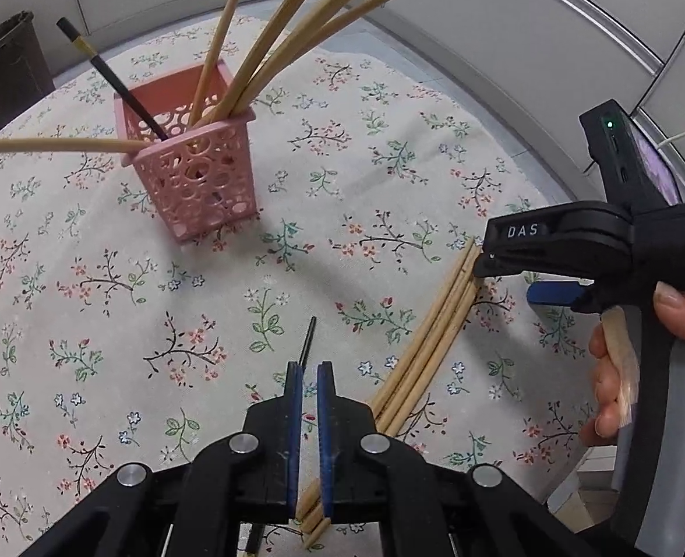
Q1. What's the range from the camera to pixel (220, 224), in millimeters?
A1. 259

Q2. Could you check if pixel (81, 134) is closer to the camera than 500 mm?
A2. yes

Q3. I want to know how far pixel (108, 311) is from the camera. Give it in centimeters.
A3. 21.9

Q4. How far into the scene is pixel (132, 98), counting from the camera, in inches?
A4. 7.2

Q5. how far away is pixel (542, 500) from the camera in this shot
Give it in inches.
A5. 7.6

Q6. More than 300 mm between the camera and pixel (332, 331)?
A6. no

